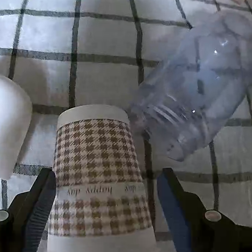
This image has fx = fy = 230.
> What's the spatial distance between the checked cloth @ [72, 20] and the paper cup @ [100, 189], in metres? Answer in a sentence.
I'd say 0.172m.
> How far is the checked cloth @ [72, 20] from me, looking through this camera, in metres? Tell me briefly.
Somewhere near 0.206m.
> How far is pixel [192, 68] away from pixel [243, 4], in metres? Tell me briefly.
~0.204m
> Which of these is closer to the viewer: pixel [110, 211] or pixel [71, 84]? Tell me briefly.
Should be pixel [110, 211].
> how far away is the paper cup @ [100, 189] from the camera in this shot
Report lengths in metres. Answer in a sentence.
That's 0.113m.
